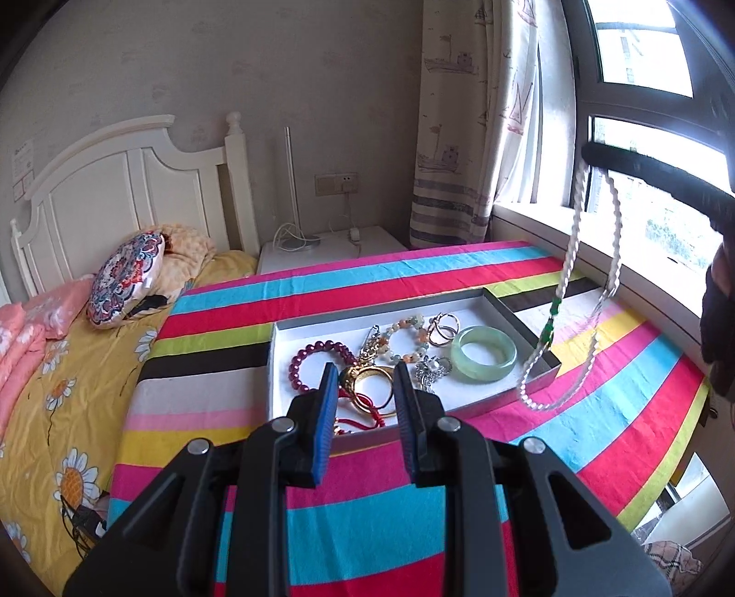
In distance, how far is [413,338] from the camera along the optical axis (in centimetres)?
34.6

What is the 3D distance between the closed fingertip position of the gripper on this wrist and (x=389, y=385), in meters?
0.162

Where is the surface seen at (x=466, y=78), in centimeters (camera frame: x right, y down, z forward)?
(32.8, -74.1, 67.3)

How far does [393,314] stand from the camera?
1.207 feet

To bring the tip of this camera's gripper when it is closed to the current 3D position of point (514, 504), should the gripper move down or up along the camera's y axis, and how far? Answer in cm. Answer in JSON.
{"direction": "down", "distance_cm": 1.9}

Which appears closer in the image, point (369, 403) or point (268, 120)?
point (369, 403)

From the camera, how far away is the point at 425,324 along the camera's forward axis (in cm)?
36.6

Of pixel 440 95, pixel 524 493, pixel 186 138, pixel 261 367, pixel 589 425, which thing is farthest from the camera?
pixel 186 138

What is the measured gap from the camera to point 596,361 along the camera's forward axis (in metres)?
0.280

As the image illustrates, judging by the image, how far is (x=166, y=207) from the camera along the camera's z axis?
88.7 cm

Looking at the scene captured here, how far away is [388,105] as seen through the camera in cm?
97.6

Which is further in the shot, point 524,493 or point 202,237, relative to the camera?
point 202,237

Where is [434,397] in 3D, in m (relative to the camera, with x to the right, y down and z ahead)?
(0.024, 0.034, 0.095)

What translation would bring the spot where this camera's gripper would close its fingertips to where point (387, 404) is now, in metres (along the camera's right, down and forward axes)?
(0.021, 0.064, 0.132)

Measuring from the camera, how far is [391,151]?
108.6 centimetres

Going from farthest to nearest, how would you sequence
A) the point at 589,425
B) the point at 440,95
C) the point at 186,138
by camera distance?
the point at 186,138 → the point at 440,95 → the point at 589,425

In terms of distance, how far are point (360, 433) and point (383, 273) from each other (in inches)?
13.37

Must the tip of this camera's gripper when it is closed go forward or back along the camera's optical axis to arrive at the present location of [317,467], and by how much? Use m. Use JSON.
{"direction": "back", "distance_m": 0.062}

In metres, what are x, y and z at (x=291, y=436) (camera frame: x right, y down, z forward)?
(-0.022, 0.040, 0.075)

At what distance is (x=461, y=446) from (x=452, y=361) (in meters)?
0.243

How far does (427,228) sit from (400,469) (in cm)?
86.1

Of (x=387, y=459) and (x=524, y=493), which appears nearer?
(x=524, y=493)

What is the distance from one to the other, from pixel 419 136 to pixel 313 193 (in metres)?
0.484

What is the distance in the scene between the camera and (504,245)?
62.0 centimetres

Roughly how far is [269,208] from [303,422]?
113.4cm

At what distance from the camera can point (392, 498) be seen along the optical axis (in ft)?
0.600
